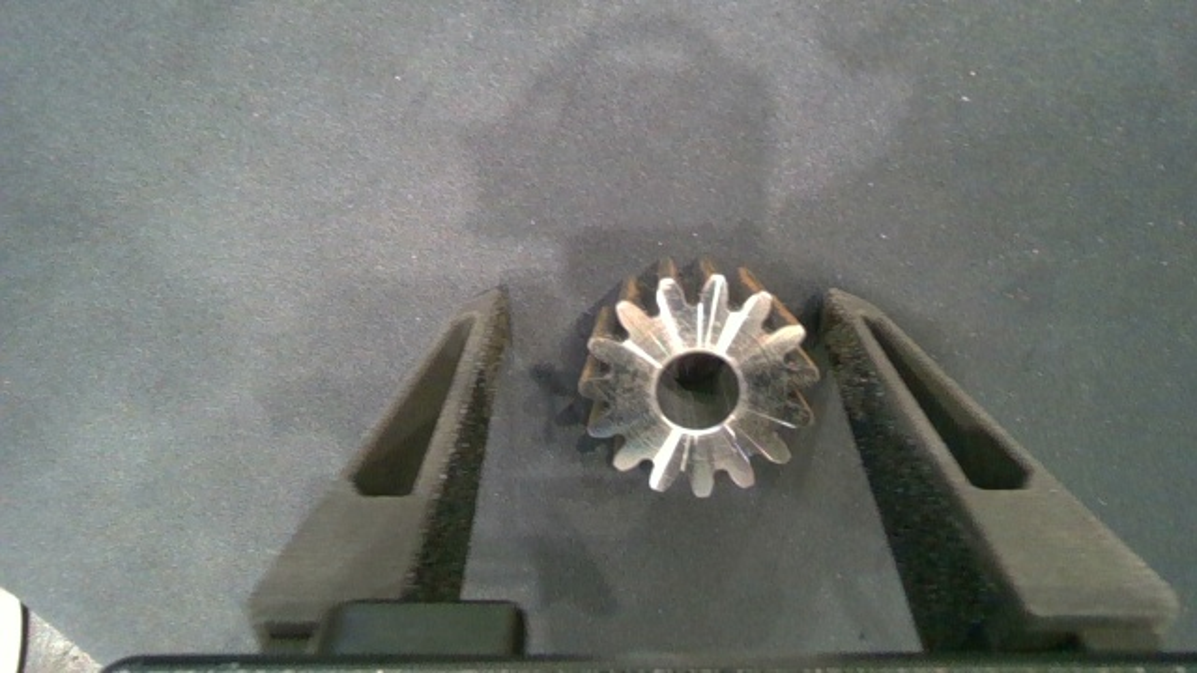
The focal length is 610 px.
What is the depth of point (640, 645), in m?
0.15
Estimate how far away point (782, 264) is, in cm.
12.4
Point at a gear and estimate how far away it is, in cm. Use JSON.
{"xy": [692, 384], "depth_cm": 11.8}
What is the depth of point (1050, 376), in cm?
12.7
